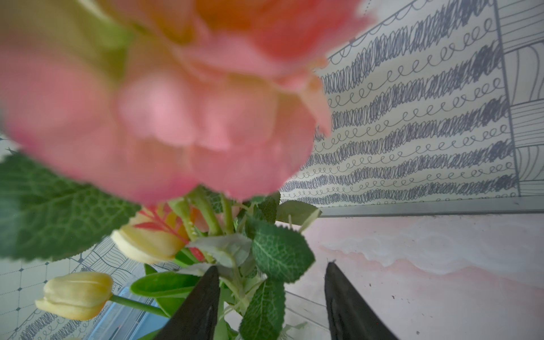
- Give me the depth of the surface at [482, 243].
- 235 millimeters
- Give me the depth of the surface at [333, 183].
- 391 millimeters
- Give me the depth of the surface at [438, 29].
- 183 millimeters
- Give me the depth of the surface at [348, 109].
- 273 millimeters
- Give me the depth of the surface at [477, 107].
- 210 millimeters
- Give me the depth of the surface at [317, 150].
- 349 millimeters
